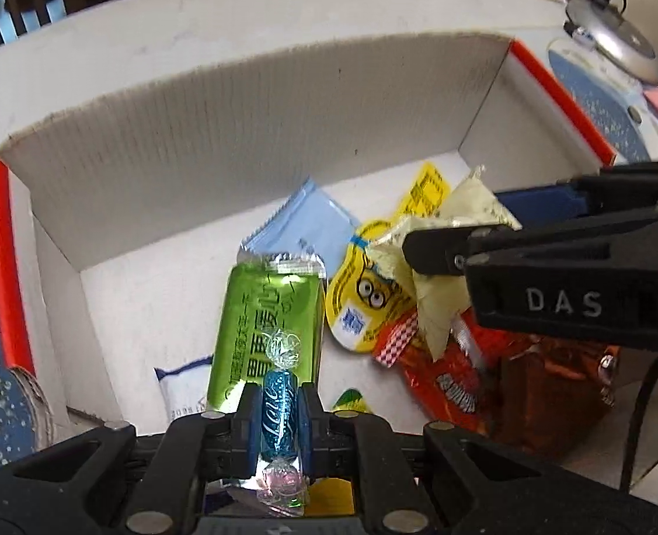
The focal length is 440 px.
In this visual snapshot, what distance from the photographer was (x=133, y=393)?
0.200m

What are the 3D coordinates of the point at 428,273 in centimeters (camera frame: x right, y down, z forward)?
(3.8, 0.2, 16.4)

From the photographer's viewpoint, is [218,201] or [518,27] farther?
[518,27]

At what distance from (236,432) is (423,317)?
0.102 meters

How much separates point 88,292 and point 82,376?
0.078 metres

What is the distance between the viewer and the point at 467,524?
58 millimetres

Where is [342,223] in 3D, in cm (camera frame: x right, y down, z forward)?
(0.7, -2.4, 23.6)

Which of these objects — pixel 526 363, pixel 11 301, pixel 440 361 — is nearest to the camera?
pixel 11 301

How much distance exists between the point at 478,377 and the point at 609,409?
0.226 feet

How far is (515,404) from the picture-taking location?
0.163 metres

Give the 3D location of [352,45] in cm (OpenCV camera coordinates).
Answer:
(1.3, -10.3, 18.6)

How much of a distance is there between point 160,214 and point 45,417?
0.136 m

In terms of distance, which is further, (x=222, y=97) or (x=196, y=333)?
(x=196, y=333)

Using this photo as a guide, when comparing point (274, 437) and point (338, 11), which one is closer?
point (274, 437)

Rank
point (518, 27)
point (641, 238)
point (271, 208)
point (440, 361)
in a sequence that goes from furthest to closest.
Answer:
1. point (518, 27)
2. point (271, 208)
3. point (440, 361)
4. point (641, 238)

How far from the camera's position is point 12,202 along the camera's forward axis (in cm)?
13.3

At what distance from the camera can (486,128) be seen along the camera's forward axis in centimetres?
26.9

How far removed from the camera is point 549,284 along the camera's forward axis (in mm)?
88

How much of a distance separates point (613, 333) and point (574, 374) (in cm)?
9.8

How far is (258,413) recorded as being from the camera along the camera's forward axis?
4.51 inches

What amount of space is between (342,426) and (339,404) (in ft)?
0.322

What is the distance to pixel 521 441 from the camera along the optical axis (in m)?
0.162

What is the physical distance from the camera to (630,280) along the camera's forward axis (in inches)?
2.81
